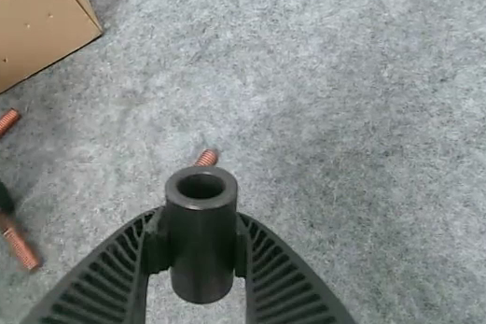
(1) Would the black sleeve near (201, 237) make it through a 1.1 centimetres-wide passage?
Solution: Nope.
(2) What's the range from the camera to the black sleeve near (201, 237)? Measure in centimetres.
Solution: ~11.4 centimetres.
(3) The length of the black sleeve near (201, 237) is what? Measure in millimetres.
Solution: ~41 millimetres.
